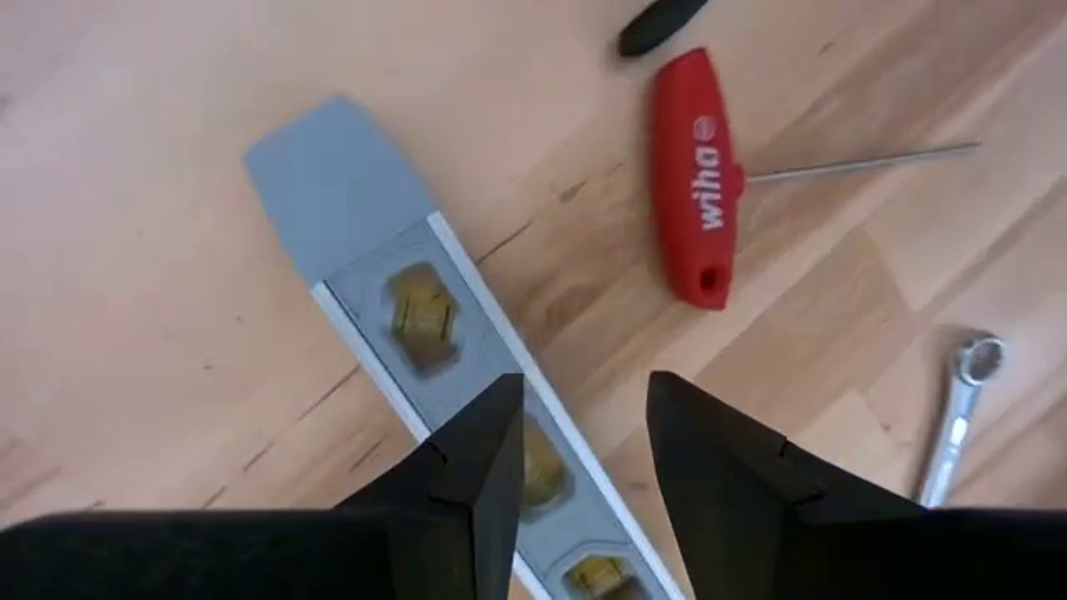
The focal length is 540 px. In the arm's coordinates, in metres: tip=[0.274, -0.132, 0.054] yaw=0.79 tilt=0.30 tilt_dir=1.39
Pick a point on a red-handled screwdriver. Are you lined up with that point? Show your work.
Red-handled screwdriver: pixel (696, 174)
Spot straight below the gripper: (522, 331)
Gap right in the picture ≈ 0.049 m
Gap up in the picture ≈ 0.047 m
Picture right, in the arm's axes = (cos(yaw), sin(yaw)) = (cos(0.79), sin(0.79)) = (0.704, 0.710)
Picture up, in the arm's axes = (-sin(yaw), cos(yaw)) = (-0.710, 0.704)
Move = gap right · picture right + gap up · picture up = 0.049 · (0.704, 0.710) + 0.047 · (-0.710, 0.704) = (0.001, 0.068) m
Goal = tip + move = (0.274, -0.132) + (0.001, 0.068) = (0.275, -0.064) m
Distance to move = √(0.001² + 0.068²) = 0.068 m
Lined up (within 0.02 m)? 0.068 ≥ 0.02, so no
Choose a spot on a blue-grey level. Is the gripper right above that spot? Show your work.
Blue-grey level: pixel (419, 317)
Spot straight below the gripper: (522, 331)
Gap right in the picture ≈ -0.031 m
Gap up in the picture ≈ 0.009 m
Picture right, in the arm's axes = (cos(yaw), sin(yaw)) = (cos(0.79), sin(0.79)) = (0.704, 0.710)
Picture up, in the arm's axes = (-sin(yaw), cos(yaw)) = (-0.710, 0.704)
Move = gap right · picture right + gap up · picture up = -0.031 · (0.704, 0.710) + 0.009 · (-0.710, 0.704) = (-0.028, -0.016) m
Goal = tip + move = (0.274, -0.132) + (-0.028, -0.016) = (0.246, -0.148) m
Distance to move = √((-0.028)² + (-0.016)²) = 0.032 m
Lined up (within 0.02 m)? 0.032 ≥ 0.02, so no
